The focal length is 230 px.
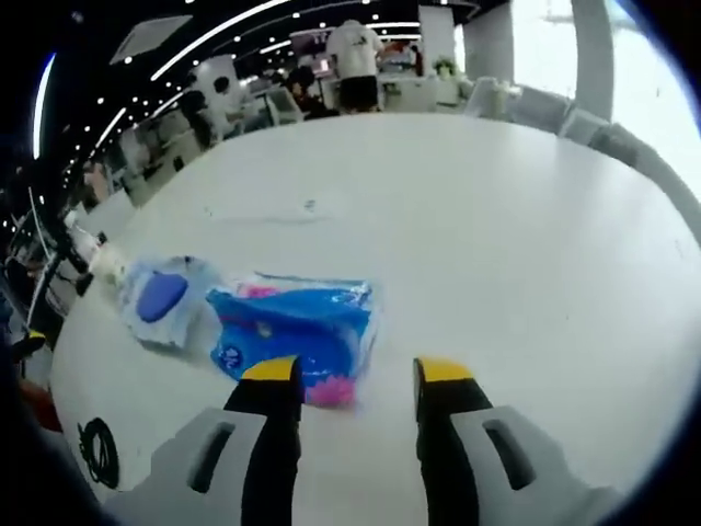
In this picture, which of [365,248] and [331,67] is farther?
[331,67]

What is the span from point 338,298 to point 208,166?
70.5cm

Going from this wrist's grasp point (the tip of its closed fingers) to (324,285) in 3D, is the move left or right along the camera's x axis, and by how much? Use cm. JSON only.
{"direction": "left", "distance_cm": 3.9}

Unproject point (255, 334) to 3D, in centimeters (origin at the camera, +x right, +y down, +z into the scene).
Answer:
(-7.7, 5.9, 16.1)

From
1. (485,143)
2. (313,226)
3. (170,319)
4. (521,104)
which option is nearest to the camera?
(170,319)

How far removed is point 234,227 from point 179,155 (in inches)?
187.09

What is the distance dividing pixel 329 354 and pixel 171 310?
189 mm

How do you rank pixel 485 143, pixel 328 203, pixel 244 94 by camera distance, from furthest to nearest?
1. pixel 244 94
2. pixel 485 143
3. pixel 328 203

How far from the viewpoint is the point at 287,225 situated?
0.281 m

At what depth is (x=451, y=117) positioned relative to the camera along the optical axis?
0.595m

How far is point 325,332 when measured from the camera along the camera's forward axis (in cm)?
14.5

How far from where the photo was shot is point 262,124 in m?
2.575

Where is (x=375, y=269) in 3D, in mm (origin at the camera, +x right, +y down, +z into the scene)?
(18, 9, 213)

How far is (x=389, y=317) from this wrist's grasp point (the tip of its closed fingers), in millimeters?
53

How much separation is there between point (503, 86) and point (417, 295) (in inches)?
114.69

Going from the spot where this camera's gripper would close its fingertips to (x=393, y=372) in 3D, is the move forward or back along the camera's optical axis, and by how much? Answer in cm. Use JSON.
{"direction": "forward", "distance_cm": 1.9}

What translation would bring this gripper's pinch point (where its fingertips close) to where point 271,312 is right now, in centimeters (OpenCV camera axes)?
(-6.9, -1.8, 2.1)

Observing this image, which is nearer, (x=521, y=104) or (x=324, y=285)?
(x=324, y=285)

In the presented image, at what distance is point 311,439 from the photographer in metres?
0.118

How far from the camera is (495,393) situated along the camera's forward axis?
119 millimetres

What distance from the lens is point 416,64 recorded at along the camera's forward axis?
3.607 meters

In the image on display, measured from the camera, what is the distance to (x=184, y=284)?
210mm

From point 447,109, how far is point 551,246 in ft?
8.826

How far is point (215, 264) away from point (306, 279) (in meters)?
0.132

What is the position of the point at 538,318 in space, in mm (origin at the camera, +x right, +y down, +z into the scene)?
(157, 51, 149)

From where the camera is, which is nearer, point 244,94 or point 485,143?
point 485,143

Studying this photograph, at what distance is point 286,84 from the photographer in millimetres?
1705
